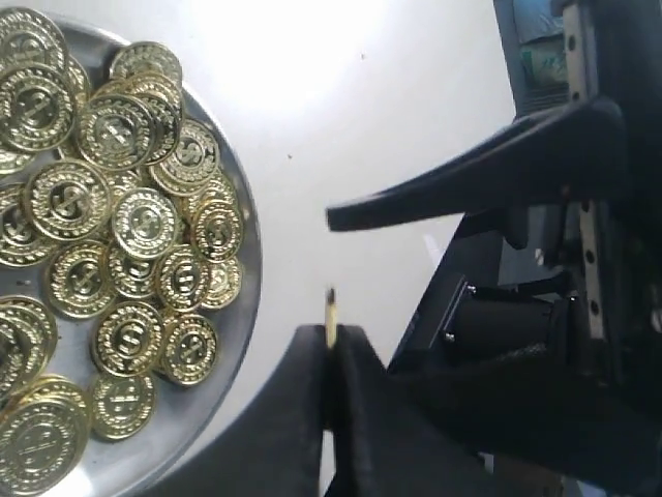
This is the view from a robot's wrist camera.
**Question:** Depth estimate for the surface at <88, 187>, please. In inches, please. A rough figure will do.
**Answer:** The estimated depth of the surface at <88, 187> from the camera is 9 in.

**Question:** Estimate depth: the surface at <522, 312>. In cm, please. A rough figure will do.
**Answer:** Seen from the camera, the surface at <522, 312> lies at a depth of 48 cm.

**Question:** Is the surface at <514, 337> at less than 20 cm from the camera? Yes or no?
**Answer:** No.

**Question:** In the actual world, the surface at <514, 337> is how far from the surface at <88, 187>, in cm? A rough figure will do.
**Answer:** distance from the surface at <514, 337> to the surface at <88, 187> is roughly 38 cm

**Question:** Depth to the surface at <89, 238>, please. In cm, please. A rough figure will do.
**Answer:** The estimated depth of the surface at <89, 238> from the camera is 23 cm.

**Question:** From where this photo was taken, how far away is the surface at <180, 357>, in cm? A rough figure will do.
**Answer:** From the lens, the surface at <180, 357> is about 26 cm away.

